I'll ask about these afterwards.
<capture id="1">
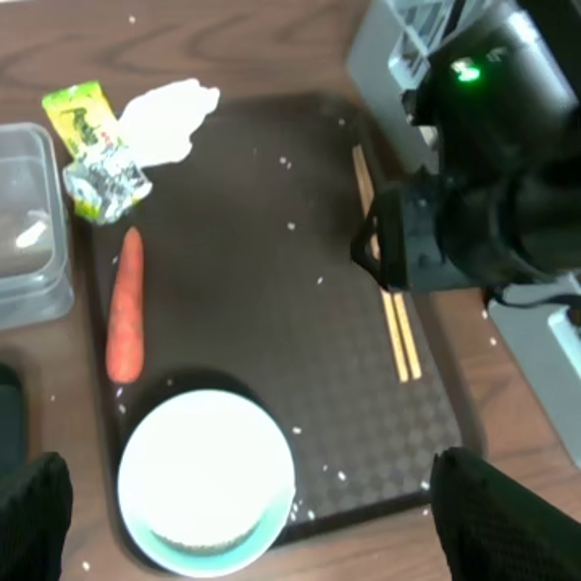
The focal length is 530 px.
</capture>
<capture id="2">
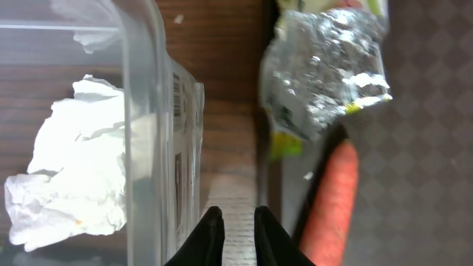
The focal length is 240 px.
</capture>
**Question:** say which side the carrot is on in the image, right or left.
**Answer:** right

